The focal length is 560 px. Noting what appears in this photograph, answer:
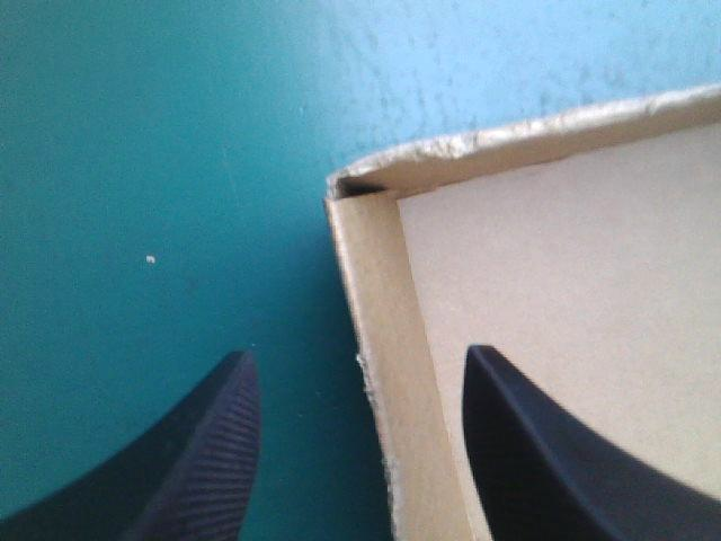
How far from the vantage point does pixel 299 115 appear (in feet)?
0.82

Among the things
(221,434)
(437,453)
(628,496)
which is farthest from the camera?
(437,453)

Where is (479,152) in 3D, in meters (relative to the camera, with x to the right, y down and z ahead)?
(0.033, -0.024, 0.149)

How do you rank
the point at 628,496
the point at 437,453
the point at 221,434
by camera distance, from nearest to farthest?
the point at 628,496 < the point at 221,434 < the point at 437,453

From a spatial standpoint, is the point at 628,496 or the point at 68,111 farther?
the point at 68,111

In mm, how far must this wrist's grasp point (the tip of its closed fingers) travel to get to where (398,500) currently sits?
47

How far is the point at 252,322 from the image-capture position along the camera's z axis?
260mm

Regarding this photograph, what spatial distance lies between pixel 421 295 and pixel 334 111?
3.65 inches

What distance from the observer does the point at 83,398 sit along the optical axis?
266 mm

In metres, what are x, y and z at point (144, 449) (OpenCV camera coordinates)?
(-0.030, 0.029, 0.080)

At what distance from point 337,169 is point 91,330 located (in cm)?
13.8

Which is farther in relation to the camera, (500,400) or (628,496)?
(500,400)

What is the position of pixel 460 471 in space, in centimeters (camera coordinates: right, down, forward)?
(4.8, 10.6, 25.9)

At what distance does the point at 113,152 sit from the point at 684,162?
25.3 centimetres

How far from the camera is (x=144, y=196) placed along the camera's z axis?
0.26 metres

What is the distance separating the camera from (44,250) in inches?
10.30

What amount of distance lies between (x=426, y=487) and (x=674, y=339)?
140 millimetres

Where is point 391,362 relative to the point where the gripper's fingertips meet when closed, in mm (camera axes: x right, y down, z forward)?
(9, 5, 49)

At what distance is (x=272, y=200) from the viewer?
255 mm

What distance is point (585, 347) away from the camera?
0.829 ft

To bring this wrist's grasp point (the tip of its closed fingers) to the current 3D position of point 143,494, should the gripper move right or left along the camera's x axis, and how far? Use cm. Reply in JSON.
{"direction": "left", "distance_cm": 2.7}

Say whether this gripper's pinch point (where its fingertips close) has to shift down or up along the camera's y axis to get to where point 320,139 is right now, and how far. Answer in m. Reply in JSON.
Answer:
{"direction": "up", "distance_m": 0.079}

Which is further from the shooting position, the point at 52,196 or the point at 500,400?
the point at 52,196

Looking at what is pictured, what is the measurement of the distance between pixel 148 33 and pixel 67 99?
0.05m

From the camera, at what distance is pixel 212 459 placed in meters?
0.09

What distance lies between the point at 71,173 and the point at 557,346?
235 millimetres

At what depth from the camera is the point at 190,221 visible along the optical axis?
0.844ft
